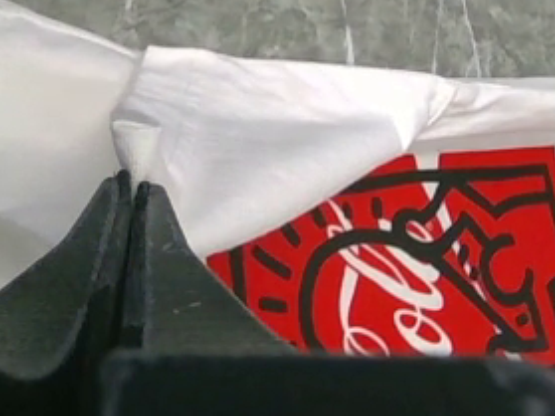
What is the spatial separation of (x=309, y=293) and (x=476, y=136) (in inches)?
5.44

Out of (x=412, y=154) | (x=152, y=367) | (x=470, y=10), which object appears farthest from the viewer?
(x=470, y=10)

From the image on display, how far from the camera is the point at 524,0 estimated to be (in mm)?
516

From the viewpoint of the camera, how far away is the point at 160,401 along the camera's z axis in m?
0.033

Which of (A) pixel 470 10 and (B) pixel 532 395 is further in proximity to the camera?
(A) pixel 470 10

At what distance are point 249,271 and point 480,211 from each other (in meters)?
0.158

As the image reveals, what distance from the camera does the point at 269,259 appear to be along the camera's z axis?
1.215 feet

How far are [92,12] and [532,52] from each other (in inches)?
11.77

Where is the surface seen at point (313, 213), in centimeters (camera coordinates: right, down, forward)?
(1.6, 0.2, 38.9)

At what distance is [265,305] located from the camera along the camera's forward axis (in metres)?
0.366

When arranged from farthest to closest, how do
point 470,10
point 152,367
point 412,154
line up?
1. point 470,10
2. point 412,154
3. point 152,367

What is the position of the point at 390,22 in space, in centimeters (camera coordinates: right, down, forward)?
(6.4, -10.5, 44.5)

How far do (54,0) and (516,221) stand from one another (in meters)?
0.290

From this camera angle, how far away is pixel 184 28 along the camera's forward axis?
1.196ft

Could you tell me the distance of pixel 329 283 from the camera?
0.388m

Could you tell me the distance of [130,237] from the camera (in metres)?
0.114

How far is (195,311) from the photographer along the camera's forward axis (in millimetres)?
88

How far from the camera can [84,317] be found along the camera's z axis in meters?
0.083

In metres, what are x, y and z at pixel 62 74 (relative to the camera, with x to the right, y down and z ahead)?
(-0.083, -0.051, 0.290)

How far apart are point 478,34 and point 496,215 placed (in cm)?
11.1

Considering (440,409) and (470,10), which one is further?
(470,10)

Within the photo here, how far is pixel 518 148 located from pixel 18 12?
312mm

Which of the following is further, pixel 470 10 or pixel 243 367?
pixel 470 10
